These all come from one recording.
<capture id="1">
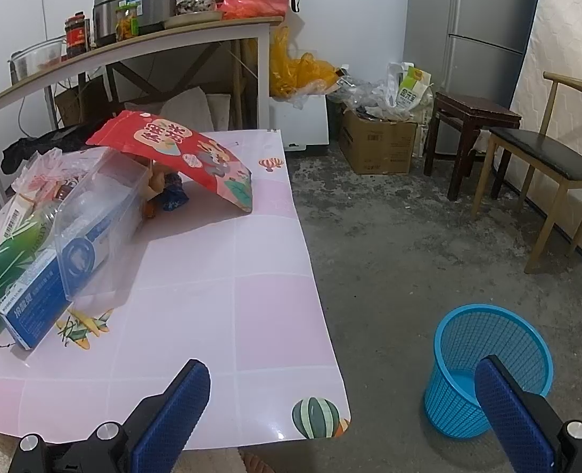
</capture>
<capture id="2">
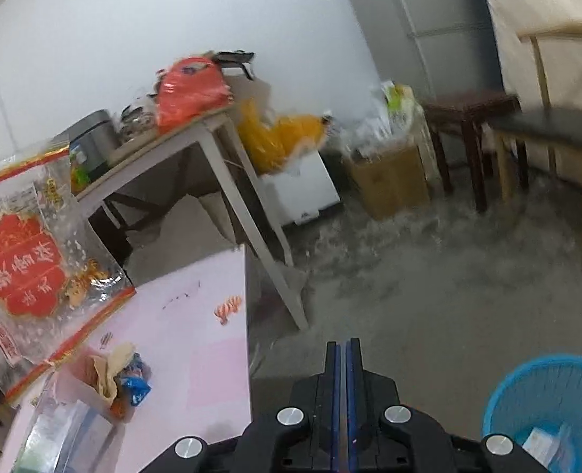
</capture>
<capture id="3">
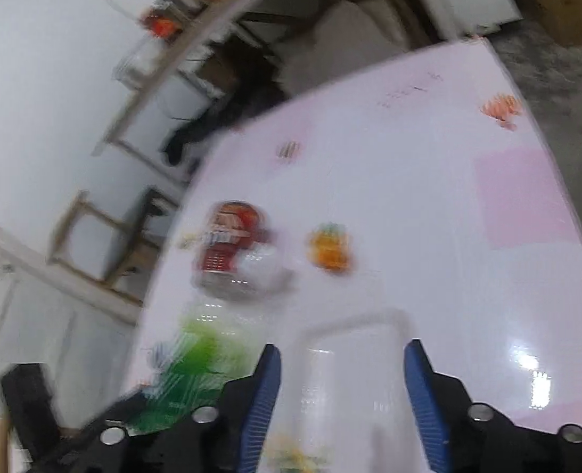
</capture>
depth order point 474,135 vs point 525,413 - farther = point 474,135
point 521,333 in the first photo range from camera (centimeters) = 52
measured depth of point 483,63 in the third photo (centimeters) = 29
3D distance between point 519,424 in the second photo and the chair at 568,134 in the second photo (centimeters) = 72
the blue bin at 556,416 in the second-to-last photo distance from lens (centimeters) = 39
